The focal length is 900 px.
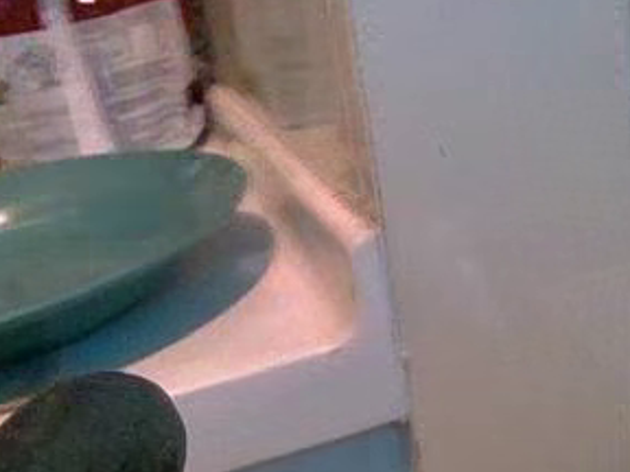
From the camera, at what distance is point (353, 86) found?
26.3 centimetres

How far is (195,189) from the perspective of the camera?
40.3 cm

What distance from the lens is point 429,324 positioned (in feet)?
0.94

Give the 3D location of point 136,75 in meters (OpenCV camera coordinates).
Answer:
(-0.109, -0.098, 0.572)

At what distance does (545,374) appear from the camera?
0.30 m

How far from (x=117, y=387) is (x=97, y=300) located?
0.21m

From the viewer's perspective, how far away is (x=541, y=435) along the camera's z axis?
31.4 centimetres

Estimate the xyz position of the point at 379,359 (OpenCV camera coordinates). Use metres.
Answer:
(0.022, 0.041, 0.287)

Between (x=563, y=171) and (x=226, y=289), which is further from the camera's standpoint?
(x=226, y=289)

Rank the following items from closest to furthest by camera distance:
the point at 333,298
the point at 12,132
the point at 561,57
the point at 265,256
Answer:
the point at 561,57 < the point at 333,298 < the point at 265,256 < the point at 12,132

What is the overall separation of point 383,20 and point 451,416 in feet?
0.44

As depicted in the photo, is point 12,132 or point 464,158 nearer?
point 464,158

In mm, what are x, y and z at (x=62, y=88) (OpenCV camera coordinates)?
(-152, -88, 563)

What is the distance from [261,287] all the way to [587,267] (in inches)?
4.79

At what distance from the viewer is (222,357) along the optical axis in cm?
29.2

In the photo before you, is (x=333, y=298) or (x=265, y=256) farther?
(x=265, y=256)

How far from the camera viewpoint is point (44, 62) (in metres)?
0.56

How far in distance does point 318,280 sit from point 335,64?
89 mm

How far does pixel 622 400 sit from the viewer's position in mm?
317

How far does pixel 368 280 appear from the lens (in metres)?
0.28

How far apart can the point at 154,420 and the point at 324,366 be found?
191 millimetres

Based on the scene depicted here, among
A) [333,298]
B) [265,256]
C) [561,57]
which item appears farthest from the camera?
[265,256]

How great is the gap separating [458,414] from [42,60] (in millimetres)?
372
